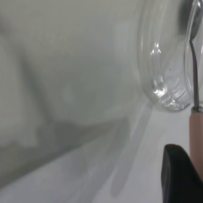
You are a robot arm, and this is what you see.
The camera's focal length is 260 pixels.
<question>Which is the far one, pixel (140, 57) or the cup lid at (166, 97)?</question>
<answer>The cup lid at (166, 97)</answer>
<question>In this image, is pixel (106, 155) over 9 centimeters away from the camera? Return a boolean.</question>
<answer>True</answer>
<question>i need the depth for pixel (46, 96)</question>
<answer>About 11.7 centimeters</answer>
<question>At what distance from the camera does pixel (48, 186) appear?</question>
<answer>About 12.5 centimeters</answer>
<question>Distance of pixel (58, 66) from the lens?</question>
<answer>About 11.9 centimeters</answer>
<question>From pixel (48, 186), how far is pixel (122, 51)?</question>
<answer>About 8.3 centimeters</answer>
